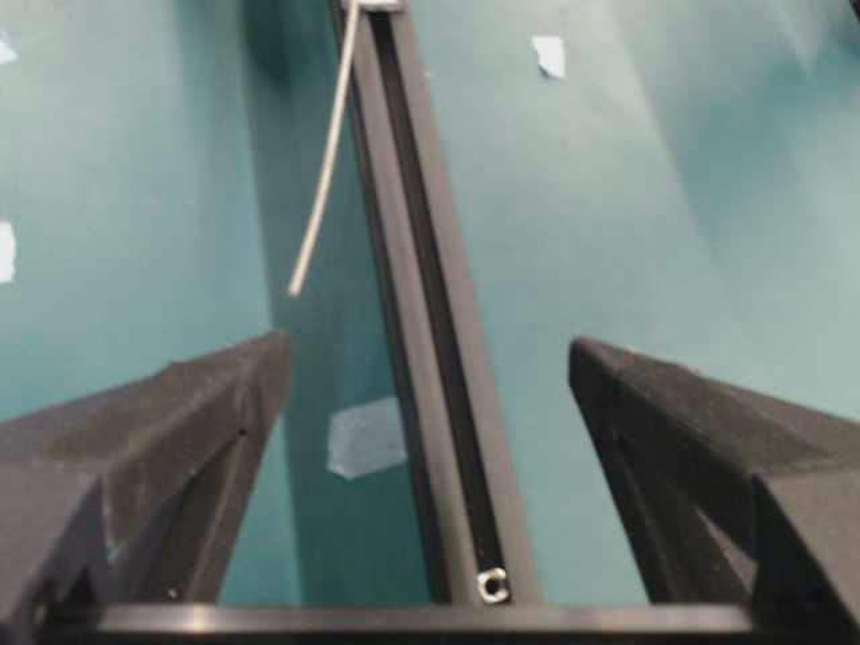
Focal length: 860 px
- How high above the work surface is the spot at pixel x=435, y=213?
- It's 1.5 inches up.
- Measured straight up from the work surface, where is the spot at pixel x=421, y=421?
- Its height is 1.4 inches.
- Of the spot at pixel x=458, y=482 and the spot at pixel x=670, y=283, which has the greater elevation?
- The spot at pixel x=458, y=482 is higher.
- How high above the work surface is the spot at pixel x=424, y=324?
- Its height is 1.4 inches.
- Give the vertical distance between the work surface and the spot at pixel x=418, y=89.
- It's 1.5 inches up.
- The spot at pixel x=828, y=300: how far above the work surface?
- Its height is 0.0 inches.
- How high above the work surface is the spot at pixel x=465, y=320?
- It's 1.4 inches up.
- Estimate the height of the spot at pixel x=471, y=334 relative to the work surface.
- It's 1.4 inches up.
